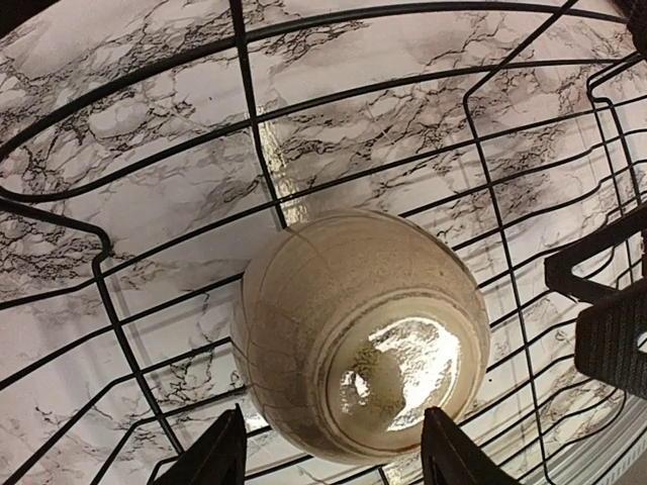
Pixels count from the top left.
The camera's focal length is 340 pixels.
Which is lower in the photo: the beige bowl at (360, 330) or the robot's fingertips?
The robot's fingertips.
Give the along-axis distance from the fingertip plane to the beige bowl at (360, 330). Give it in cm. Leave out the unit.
1.5
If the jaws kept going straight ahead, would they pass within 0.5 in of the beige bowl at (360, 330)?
Nope.
